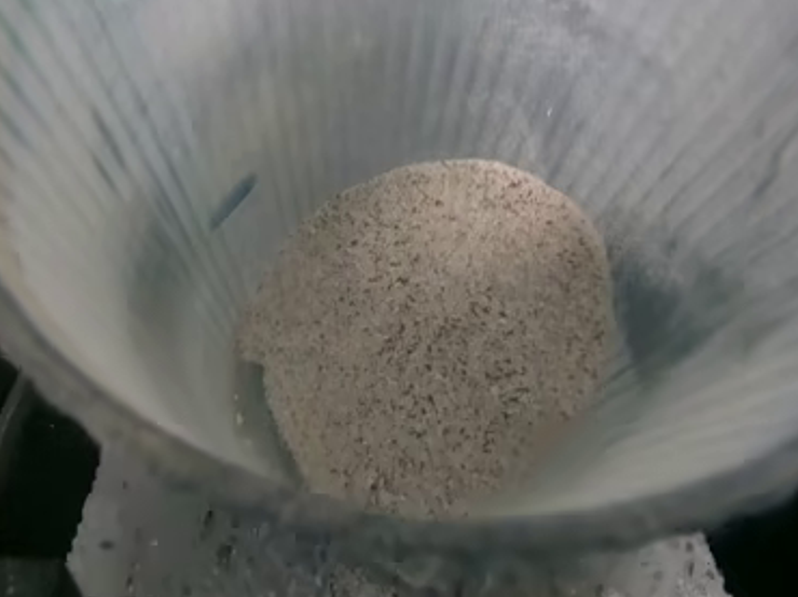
What gripper opening do I need for the powder? Give it in centimeters. Just the number.
8.4

Where along the depth axis is the powder, counting from the camera? Give it in centimeters. Just the number.
15.3

